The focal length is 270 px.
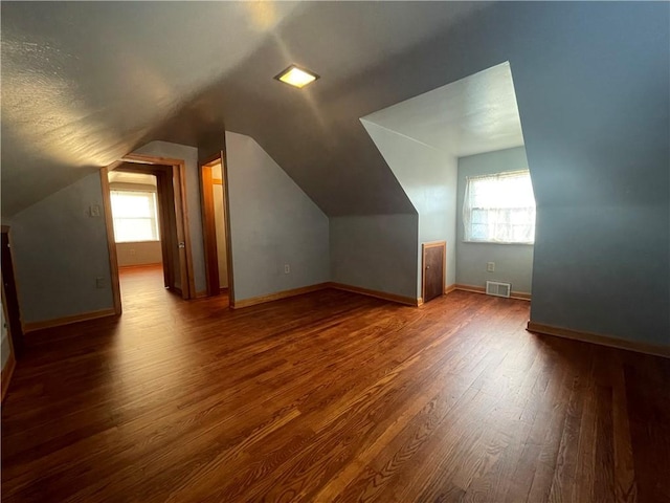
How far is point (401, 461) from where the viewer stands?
4.09 feet

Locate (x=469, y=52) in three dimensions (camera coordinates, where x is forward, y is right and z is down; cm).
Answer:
(165, 82, -121)

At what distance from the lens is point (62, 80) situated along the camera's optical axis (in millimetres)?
1027

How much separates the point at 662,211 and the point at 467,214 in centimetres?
222

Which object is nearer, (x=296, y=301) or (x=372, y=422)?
(x=372, y=422)

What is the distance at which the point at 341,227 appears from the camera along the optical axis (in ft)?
14.8

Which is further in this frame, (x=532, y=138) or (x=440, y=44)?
(x=532, y=138)

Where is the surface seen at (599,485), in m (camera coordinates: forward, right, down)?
(1.12, 1.09, 0.97)

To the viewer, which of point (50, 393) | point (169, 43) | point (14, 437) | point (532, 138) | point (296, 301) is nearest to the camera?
point (169, 43)

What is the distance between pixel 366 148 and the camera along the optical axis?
9.61 feet

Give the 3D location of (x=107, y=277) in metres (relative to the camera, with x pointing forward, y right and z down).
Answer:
(3.23, -2.71, 0.30)

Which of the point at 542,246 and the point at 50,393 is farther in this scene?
the point at 542,246

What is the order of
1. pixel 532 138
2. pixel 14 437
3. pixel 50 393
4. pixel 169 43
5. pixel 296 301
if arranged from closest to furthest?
pixel 169 43
pixel 14 437
pixel 50 393
pixel 532 138
pixel 296 301

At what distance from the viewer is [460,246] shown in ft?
14.5

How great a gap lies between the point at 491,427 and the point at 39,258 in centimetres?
425

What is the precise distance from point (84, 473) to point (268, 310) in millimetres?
2307

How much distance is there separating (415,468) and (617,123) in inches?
96.3

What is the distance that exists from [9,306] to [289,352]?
2.32 meters

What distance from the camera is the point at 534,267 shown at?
2.70 metres

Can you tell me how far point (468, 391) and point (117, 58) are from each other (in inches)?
97.7

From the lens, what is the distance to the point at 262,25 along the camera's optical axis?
1.39 metres

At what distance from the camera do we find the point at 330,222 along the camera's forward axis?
4.70 metres

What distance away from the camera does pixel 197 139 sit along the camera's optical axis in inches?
143
